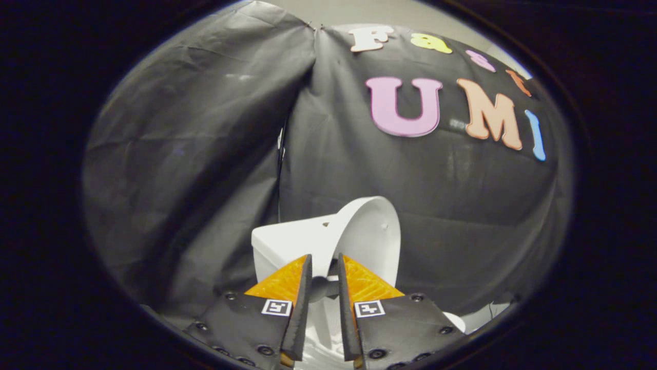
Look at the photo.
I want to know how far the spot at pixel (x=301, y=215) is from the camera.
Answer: ~71.7 centimetres
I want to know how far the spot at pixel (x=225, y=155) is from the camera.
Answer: ~45.9 centimetres
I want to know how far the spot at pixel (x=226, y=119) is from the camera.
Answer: ~42.2 centimetres
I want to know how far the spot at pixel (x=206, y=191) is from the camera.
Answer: ~41.9 centimetres
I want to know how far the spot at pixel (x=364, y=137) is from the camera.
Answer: ~62.2 centimetres
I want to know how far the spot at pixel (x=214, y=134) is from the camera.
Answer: ~40.4 centimetres
